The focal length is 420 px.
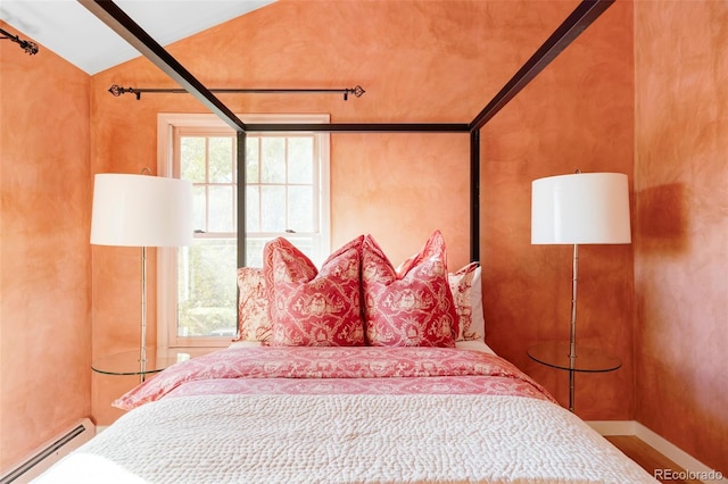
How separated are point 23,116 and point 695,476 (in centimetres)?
400

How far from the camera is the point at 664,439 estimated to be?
8.03ft

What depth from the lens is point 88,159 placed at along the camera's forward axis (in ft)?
8.65

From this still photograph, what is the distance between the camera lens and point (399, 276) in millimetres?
2115

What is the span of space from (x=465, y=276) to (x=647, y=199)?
138 centimetres

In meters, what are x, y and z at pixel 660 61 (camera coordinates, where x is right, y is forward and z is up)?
(1.78, 2.50, 1.09)

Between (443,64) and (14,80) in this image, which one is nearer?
(14,80)

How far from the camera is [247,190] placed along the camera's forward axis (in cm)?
274

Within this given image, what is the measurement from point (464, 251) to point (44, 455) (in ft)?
8.73

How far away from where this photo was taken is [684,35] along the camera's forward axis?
2316 millimetres

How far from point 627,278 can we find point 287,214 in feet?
7.44

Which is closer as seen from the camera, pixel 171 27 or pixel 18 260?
pixel 18 260

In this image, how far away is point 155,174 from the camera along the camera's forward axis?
8.79ft

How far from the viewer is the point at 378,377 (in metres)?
1.41

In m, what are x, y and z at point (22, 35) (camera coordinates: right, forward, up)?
(-1.78, 2.17, 1.08)

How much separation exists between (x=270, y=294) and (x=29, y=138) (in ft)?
5.08

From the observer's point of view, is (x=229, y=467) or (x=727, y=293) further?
(x=727, y=293)

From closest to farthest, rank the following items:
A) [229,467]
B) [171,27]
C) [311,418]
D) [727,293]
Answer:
[229,467] → [311,418] → [727,293] → [171,27]

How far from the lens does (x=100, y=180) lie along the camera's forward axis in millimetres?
2049

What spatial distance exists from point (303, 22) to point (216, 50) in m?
0.59

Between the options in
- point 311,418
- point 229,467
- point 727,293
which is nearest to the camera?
point 229,467

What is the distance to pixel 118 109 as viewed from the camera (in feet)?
8.77

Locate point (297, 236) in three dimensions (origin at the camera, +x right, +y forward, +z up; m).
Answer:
(-0.44, 2.73, 0.03)
